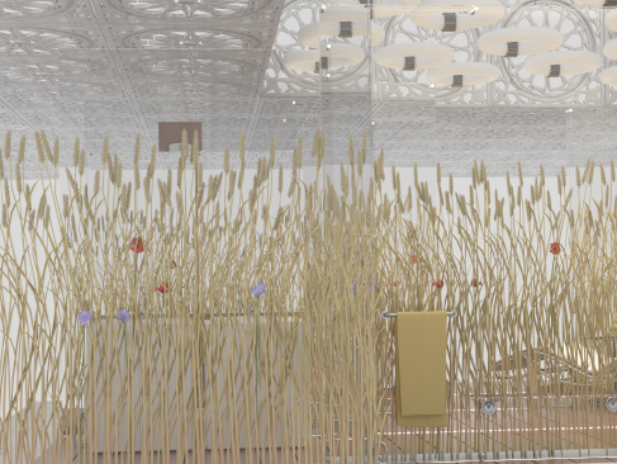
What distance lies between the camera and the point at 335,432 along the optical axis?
5.04 meters

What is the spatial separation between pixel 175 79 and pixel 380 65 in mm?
1709

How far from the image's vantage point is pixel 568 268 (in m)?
6.45

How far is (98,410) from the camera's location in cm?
495

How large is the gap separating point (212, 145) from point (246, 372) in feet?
3.37

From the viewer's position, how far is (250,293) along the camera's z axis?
5037mm

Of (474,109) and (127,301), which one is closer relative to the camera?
(127,301)

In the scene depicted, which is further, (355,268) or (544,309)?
(544,309)

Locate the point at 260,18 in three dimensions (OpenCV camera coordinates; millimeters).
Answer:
(-216, -960, 5097)

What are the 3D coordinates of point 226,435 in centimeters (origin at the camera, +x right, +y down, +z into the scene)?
(-37, 91, 499)

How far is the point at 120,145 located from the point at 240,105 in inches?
22.0

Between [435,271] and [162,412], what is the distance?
80.5 inches

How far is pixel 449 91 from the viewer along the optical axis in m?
6.44

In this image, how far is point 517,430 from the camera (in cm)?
638

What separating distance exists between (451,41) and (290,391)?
97.1 inches

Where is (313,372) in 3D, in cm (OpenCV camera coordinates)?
(2, 63, 504)

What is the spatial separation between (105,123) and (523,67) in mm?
2635

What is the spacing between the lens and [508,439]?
20.9ft

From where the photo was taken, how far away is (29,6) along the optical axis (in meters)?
5.01

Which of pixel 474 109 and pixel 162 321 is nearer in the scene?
pixel 162 321

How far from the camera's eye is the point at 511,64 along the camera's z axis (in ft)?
21.3
